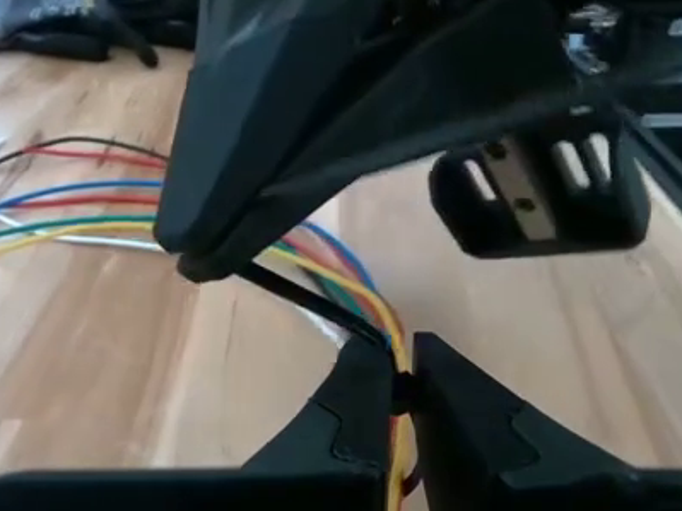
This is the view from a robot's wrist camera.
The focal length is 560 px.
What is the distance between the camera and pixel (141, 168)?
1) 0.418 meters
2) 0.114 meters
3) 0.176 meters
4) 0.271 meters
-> 4
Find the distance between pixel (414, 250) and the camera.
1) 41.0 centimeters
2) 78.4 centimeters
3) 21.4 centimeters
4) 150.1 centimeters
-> 3
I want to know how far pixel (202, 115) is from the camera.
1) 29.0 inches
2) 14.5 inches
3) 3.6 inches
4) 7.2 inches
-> 3
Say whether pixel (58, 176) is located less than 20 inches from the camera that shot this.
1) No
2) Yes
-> 2
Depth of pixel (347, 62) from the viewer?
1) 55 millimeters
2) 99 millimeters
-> 2
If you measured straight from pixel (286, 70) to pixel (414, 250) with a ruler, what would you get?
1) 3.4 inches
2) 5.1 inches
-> 2
